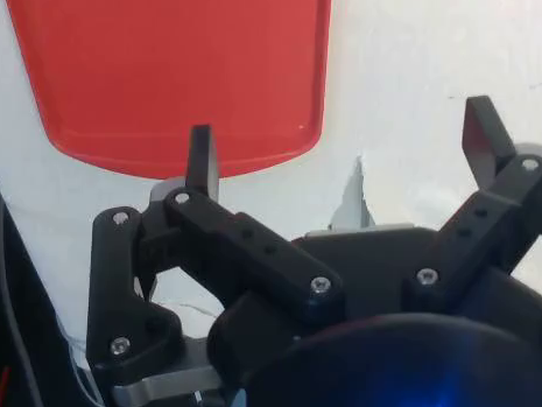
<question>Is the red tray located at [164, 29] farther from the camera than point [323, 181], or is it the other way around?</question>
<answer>point [323, 181]</answer>
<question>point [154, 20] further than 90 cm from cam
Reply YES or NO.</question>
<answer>NO</answer>
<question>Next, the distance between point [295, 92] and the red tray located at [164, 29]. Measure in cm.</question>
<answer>about 12.9 cm</answer>
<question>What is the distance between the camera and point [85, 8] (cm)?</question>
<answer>about 58.6 cm</answer>
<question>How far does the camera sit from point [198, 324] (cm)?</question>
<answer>about 90.2 cm</answer>
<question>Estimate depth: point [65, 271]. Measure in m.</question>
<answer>about 0.832 m</answer>
